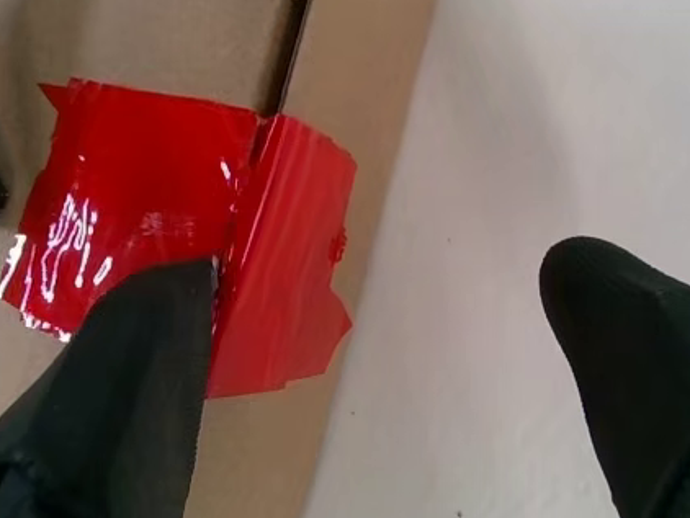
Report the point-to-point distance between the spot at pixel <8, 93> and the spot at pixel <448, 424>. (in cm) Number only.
12.1

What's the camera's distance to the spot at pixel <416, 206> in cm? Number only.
16.1

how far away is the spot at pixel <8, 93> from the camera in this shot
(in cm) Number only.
13.1

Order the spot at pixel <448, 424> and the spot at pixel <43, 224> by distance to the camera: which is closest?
spot at pixel <43, 224>

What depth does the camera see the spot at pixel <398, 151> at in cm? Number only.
16.3

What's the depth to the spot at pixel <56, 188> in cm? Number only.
11.8

